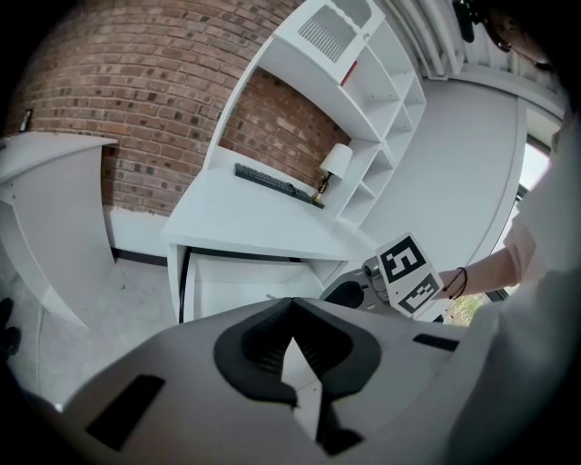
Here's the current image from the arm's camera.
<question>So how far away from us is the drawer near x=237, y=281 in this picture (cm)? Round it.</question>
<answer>35 cm</answer>
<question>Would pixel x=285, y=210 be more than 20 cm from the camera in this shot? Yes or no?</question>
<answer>Yes</answer>
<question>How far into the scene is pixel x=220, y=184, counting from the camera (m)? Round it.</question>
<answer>0.34 m</answer>
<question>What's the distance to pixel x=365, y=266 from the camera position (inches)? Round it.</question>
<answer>7 in</answer>
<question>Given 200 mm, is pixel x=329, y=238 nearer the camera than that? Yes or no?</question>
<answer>No</answer>
